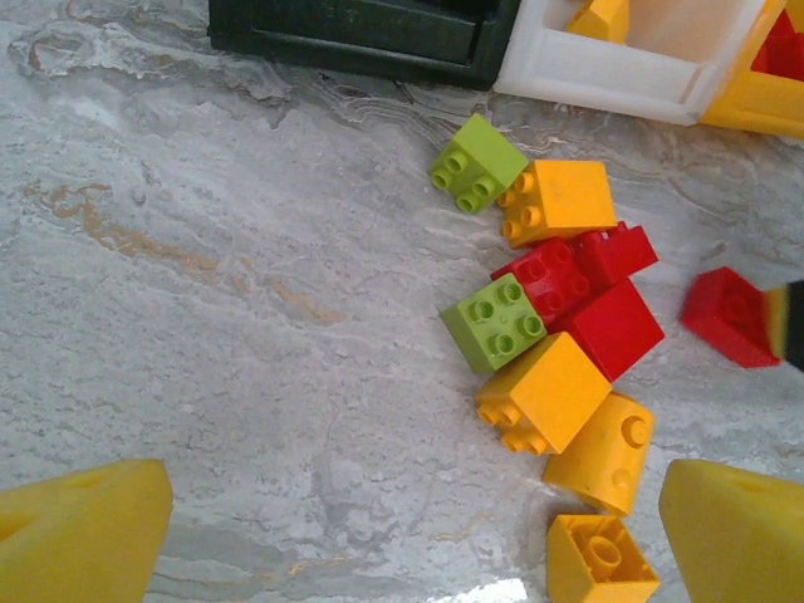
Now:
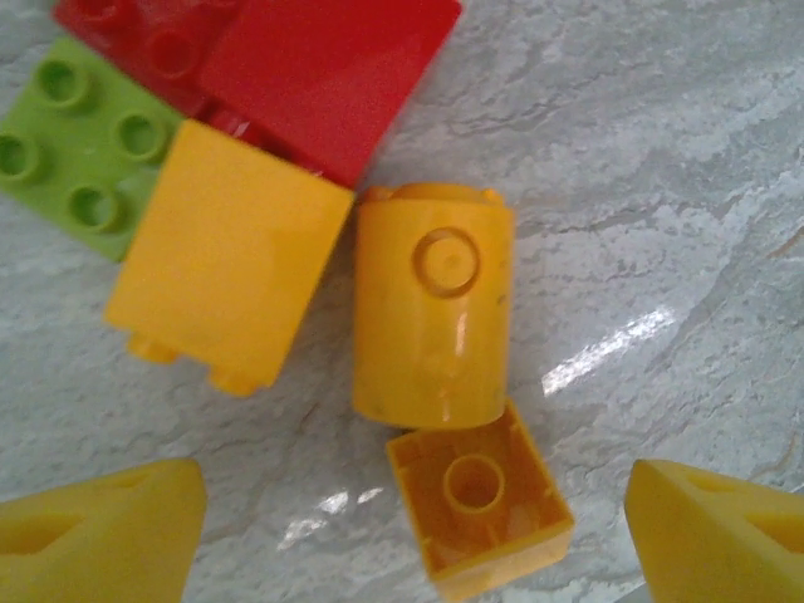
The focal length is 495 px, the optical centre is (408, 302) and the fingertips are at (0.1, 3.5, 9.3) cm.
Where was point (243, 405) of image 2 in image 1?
[487, 465]
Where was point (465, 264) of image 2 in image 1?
[643, 435]
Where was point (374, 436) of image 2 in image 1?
[540, 513]
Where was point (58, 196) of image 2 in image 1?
[491, 332]
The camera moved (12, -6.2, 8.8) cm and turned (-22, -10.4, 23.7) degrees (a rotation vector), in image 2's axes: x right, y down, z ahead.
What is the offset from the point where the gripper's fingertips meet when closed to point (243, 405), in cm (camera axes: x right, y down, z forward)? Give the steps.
In image 1: (487, 465)
Lens distortion: small
Corrected for the turn = (487, 465) rotated by (22, 10.4, -23.7) degrees = (599, 213)
Parallax in x = 599 - 243 = 356 px
Pixels from centre = 599 - 408 = 191 px
Depth = (focal length * move right - pixels from centre * move ahead) / parallax = (495 * 12 - 191 * 8.8) / 356 = (5940 - 1680.8) / 356 = 4259.2 / 356 = 12.0 cm
Right of the camera = (x - centre x) * depth / focal length = (243 - 408) * 12.0 / 495 = -4.0 cm
Down from the camera = (y - centre y) * depth / focal length = (405 - 302) * 12.0 / 495 = 2.5 cm
From the fingertips = (right, down, depth) - fingertips = (-4.0, 2.5, 12.0) - (0.1, 3.5, 9.3) = (-4.1, -1.0, 2.7) cm
Between the fingers? no
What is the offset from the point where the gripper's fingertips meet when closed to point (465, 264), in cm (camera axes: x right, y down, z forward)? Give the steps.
In image 1: (643, 435)
Lens distortion: small
Corrected for the turn = (643, 435) rotated by (22, 10.4, -23.7) degrees = (765, 111)
Parallax in x = 765 - 465 = 300 px
Pixels from centre = 765 - 408 = 357 px
Depth = (focal length * move right - pixels from centre * move ahead) / parallax = (495 * 12 - 357 * 8.8) / 300 = (5940 - 3141.6) / 300 = 2798.4 / 300 = 9.3 cm
Right of the camera = (x - centre x) * depth / focal length = (465 - 408) * 9.3 / 495 = 1.1 cm
Down from the camera = (y - centre y) * depth / focal length = (264 - 302) * 9.3 / 495 = -0.7 cm
From the fingertips = (right, down, depth) - fingertips = (1.1, -0.7, 9.3) - (0.1, 3.5, 9.3) = (1.0, -4.2, 0.0) cm
Between the fingers? no
